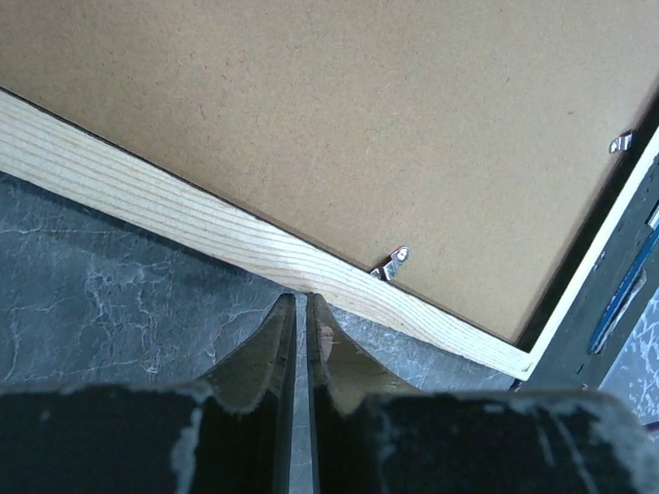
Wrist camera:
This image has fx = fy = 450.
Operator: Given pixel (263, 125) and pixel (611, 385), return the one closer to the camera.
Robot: pixel (263, 125)
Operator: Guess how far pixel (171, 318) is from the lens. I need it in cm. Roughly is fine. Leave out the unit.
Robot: 14
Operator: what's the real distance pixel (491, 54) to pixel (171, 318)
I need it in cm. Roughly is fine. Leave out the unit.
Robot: 15
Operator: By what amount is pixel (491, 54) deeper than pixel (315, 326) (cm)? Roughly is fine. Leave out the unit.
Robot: 6
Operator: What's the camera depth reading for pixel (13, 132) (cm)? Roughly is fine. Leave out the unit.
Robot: 9
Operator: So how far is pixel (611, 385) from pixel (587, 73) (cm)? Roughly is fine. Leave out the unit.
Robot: 29
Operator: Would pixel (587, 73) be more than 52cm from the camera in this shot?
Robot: nope
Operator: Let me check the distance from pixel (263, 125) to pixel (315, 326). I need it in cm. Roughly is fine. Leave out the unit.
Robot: 6
